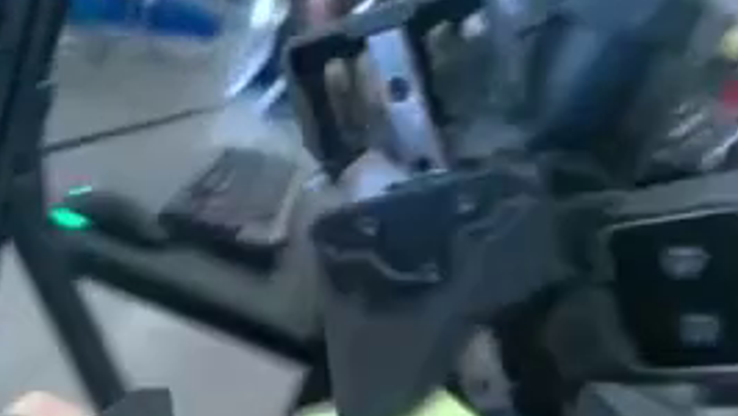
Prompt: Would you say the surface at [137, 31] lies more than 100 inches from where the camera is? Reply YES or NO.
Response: YES.

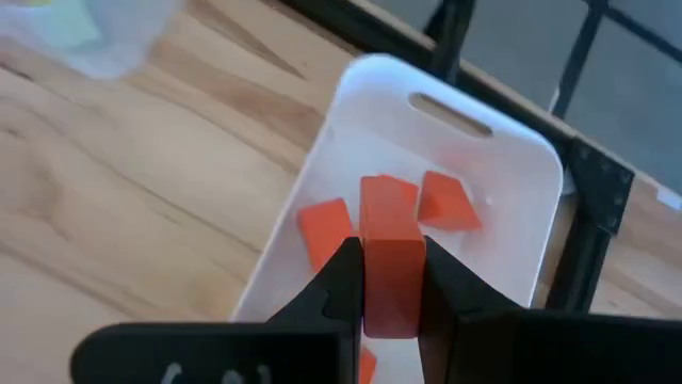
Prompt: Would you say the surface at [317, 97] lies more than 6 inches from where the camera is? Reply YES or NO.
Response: YES.

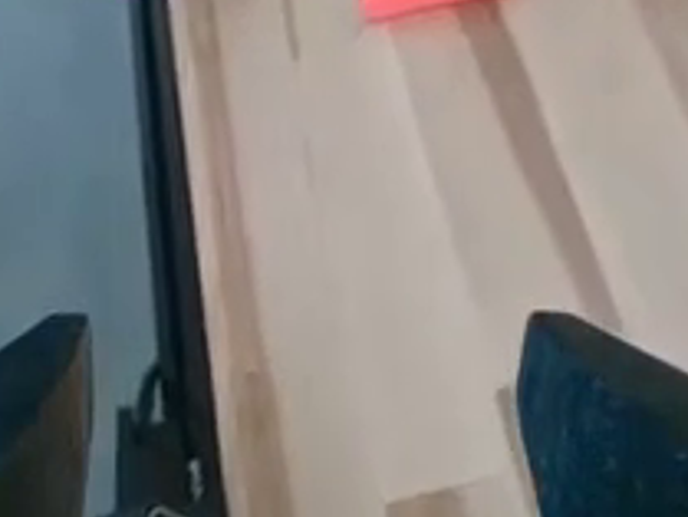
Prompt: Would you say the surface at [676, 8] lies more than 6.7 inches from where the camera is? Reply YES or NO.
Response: YES.

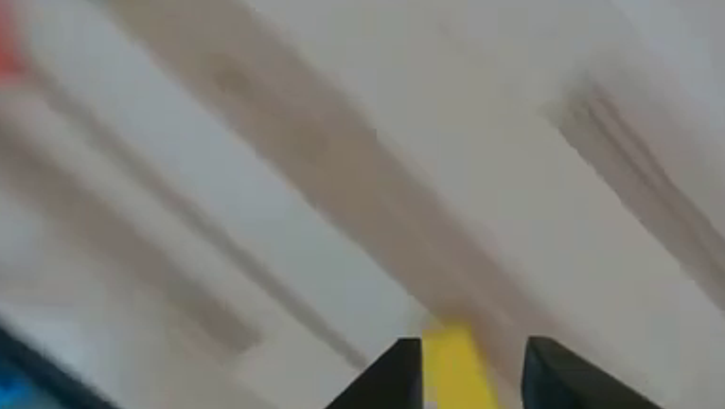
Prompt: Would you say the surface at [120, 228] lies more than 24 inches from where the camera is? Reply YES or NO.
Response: NO.

